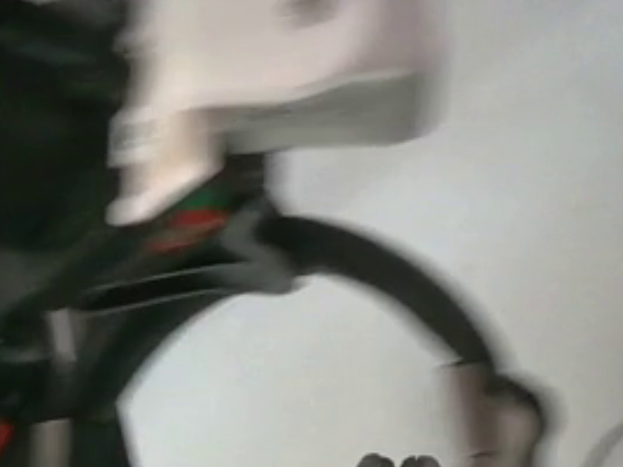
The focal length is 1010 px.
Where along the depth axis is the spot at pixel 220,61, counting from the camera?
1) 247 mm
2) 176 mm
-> 2)
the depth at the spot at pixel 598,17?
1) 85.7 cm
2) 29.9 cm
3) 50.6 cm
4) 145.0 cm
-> 3)
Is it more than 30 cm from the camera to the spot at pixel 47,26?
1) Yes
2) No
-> 2)
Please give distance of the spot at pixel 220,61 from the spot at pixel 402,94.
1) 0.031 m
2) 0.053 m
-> 1)
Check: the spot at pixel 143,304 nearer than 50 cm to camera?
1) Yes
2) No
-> 1)
